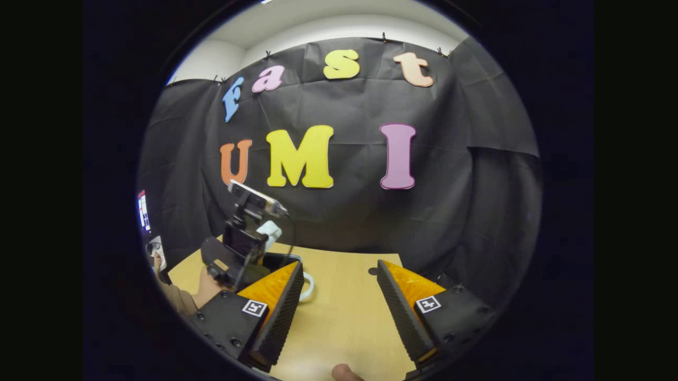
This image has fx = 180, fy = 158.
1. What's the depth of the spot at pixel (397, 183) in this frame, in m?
Roughly 0.739 m from the viewpoint.
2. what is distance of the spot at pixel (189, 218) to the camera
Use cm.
I'd estimate 92.8 cm.
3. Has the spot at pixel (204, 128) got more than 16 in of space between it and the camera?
Yes.
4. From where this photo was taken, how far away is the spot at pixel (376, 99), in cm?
Close to 71.1 cm.
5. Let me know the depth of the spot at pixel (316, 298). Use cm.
About 51.7 cm from the camera.
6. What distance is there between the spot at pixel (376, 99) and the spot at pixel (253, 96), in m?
Around 0.754 m.
